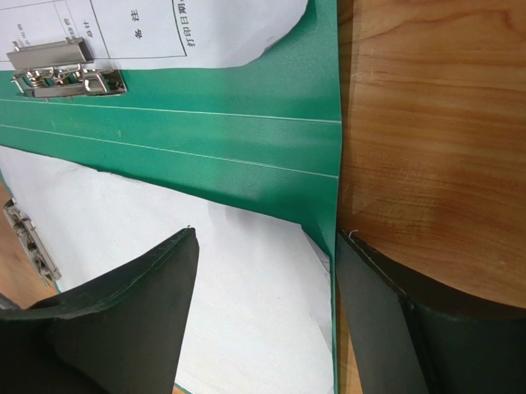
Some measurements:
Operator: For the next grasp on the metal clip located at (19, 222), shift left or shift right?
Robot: Left
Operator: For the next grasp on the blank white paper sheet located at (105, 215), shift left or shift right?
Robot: Left
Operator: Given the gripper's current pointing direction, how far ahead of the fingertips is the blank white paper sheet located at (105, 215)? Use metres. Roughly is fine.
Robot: 0.06 metres
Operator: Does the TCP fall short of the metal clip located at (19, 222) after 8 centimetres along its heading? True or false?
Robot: True
